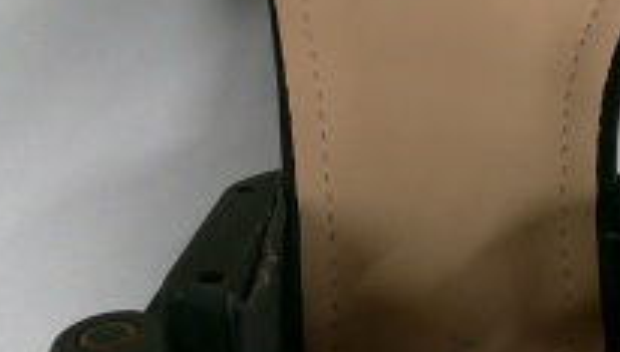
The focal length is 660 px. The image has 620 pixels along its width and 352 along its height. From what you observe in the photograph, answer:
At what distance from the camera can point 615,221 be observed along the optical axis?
0.09 m

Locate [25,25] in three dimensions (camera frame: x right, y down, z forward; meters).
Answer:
(-0.050, -0.027, 0.126)

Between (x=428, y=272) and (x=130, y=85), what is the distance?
0.07 metres

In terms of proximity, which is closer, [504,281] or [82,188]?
[504,281]

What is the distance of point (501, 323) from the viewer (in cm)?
8.1

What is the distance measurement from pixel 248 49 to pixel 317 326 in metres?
0.06

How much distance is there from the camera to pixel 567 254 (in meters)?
0.08

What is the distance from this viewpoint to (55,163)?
5.19 inches

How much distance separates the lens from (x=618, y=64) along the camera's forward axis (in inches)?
3.13

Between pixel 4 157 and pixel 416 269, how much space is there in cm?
8.8

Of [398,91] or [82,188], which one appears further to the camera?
[82,188]

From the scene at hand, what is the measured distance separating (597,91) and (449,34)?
0.066 feet

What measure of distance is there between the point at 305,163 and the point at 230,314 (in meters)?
0.02

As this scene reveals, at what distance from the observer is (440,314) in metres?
0.08

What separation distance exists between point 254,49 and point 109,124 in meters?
0.03

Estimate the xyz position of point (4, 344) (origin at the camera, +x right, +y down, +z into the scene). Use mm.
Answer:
(-62, 35, 142)

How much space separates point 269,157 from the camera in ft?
0.42

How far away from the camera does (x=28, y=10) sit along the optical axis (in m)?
0.12

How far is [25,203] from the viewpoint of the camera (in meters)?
0.13

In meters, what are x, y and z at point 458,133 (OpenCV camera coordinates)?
(0.019, -0.005, 0.082)

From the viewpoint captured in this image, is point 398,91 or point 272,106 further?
point 272,106
